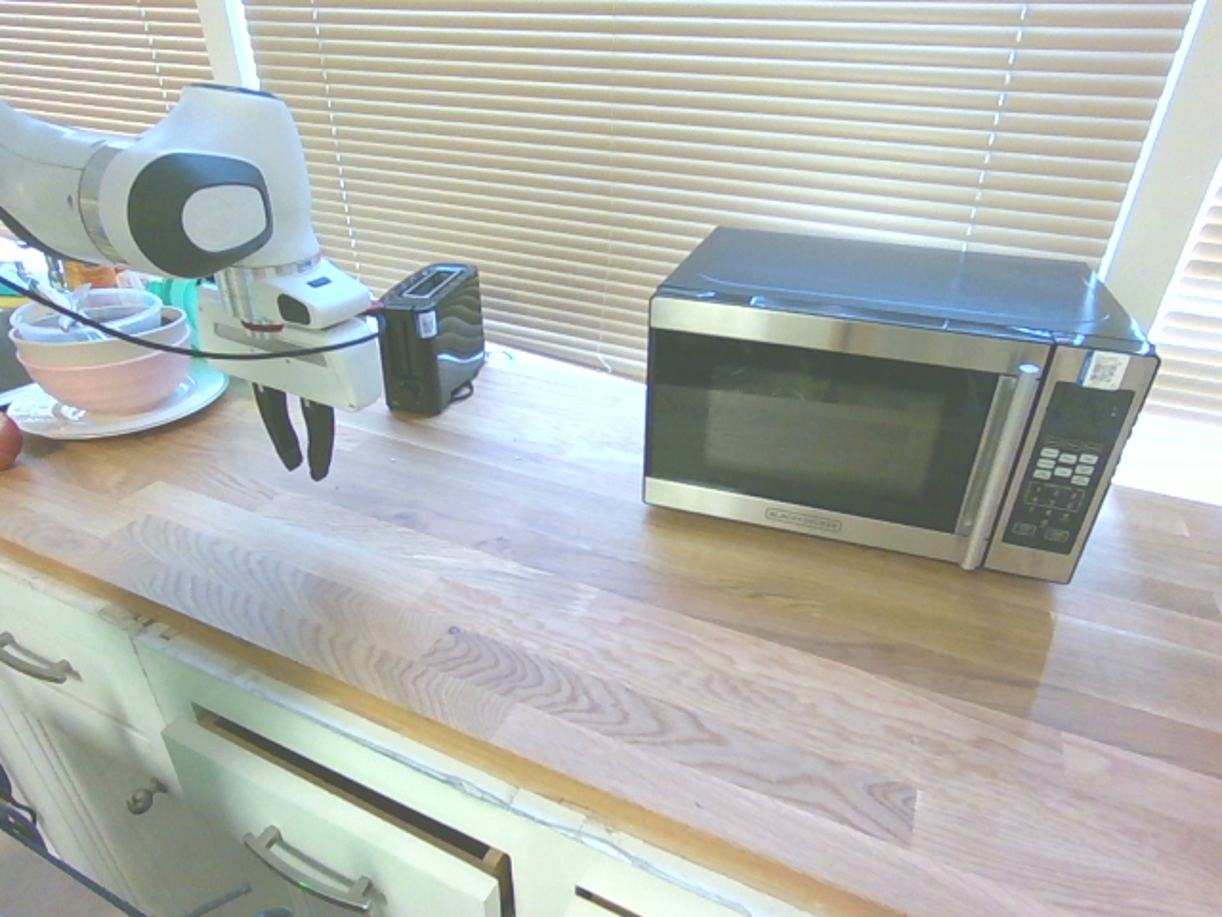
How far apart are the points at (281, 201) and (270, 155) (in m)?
0.03
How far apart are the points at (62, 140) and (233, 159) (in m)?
0.12
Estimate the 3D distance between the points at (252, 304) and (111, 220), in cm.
12.6
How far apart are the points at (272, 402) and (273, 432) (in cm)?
3.5
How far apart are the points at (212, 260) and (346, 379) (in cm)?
13.7
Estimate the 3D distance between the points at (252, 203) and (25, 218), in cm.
15.5
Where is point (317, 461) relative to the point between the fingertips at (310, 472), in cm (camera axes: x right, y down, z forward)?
2.0, -1.1, -3.3
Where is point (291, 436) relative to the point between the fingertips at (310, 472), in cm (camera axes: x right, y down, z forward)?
-1.4, -3.6, -1.1
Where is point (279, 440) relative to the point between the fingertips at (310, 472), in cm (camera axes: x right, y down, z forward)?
-2.2, -3.2, -2.0
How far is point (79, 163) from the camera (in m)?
0.51
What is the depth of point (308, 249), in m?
0.63
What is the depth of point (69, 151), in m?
0.52
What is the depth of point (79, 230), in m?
0.52
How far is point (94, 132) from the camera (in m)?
0.54
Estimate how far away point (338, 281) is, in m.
0.64
